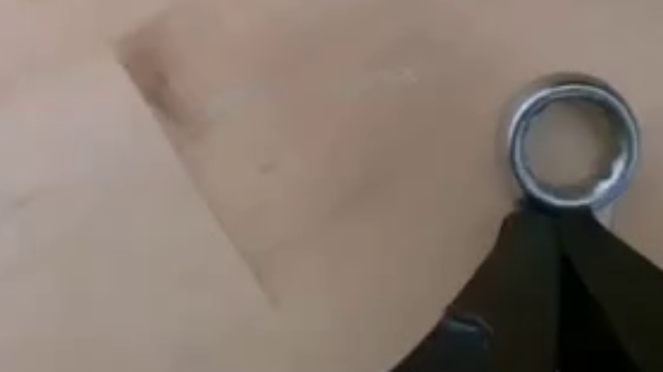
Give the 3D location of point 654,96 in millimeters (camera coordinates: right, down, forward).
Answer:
(45, -12, 102)

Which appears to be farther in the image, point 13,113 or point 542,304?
point 13,113

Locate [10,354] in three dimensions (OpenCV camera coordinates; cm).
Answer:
(-4.2, 2.2, 11.6)

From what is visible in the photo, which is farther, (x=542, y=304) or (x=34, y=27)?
(x=34, y=27)

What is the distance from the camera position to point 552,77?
0.104 m

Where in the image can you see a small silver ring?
(571,146)

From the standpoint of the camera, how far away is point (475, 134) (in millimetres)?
106

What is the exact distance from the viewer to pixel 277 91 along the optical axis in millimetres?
108

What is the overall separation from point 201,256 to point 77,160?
21 mm

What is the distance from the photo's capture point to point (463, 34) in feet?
0.343

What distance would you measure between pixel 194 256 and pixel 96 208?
0.048ft

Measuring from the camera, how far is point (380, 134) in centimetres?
10.7

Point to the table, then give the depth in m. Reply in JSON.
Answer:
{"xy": [70, 41], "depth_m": 0.111}

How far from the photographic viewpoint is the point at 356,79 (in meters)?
0.107

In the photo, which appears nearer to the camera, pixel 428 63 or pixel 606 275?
pixel 606 275

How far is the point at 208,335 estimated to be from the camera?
113mm

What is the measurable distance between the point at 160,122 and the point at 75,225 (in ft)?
0.059

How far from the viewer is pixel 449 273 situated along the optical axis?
0.108m
